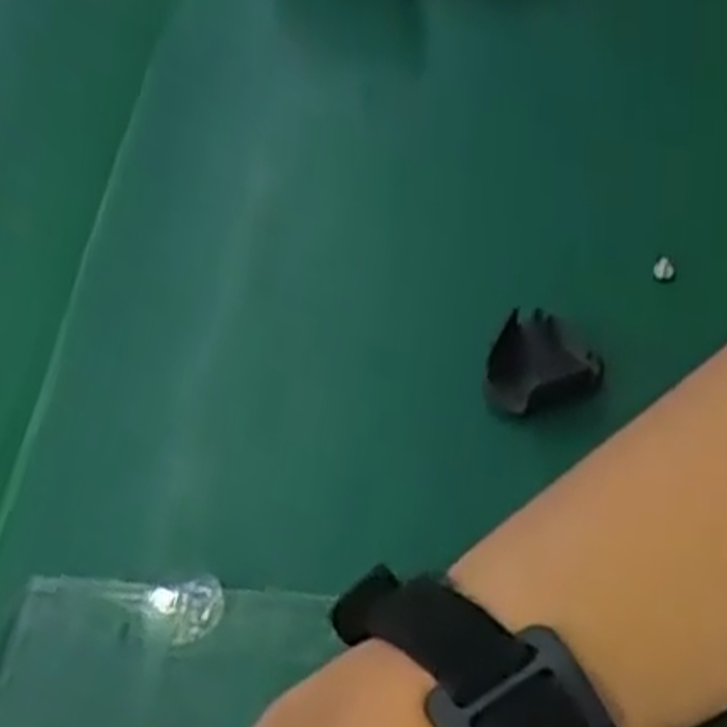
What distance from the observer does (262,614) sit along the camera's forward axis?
13.62 inches

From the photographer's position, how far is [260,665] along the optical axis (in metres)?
0.342

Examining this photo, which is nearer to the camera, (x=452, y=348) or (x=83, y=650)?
(x=83, y=650)

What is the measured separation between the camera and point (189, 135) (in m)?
0.504

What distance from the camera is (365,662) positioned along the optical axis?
11.09 inches

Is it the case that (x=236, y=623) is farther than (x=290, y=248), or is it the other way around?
(x=290, y=248)

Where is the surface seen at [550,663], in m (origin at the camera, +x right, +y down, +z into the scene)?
(0.043, 0.068, 0.263)

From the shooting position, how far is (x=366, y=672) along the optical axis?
278 millimetres

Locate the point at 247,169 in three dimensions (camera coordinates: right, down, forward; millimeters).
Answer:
(-49, -82, 498)

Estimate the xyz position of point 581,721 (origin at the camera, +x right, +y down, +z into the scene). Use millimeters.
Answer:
(49, 81, 261)

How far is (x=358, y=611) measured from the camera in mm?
300

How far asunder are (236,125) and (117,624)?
22.9cm

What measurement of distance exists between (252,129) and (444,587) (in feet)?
0.858

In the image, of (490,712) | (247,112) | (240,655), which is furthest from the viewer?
(247,112)

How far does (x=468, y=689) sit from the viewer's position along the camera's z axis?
263 mm

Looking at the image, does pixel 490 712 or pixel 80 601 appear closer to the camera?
pixel 490 712

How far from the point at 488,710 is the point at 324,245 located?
274 mm

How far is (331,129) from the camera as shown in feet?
1.612

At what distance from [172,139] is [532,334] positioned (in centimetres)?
19.5

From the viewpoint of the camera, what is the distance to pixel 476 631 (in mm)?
276

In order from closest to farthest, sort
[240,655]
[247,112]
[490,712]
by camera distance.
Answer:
[490,712], [240,655], [247,112]

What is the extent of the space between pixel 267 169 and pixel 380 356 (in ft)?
0.306

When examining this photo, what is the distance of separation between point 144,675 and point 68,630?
0.028m
